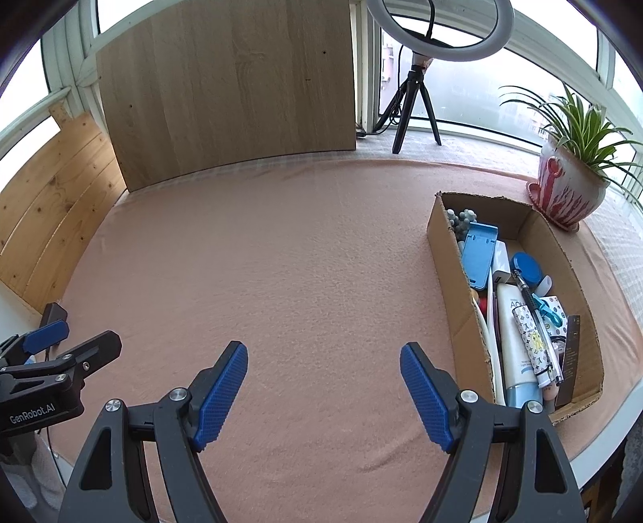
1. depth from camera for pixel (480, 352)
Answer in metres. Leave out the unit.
0.154
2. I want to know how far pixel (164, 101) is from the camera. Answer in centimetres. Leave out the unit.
32.4
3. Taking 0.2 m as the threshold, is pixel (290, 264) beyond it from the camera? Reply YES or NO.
YES
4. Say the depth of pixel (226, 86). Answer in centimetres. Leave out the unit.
33.2
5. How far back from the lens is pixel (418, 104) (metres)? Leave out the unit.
0.482
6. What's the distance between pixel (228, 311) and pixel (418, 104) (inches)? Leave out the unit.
24.9
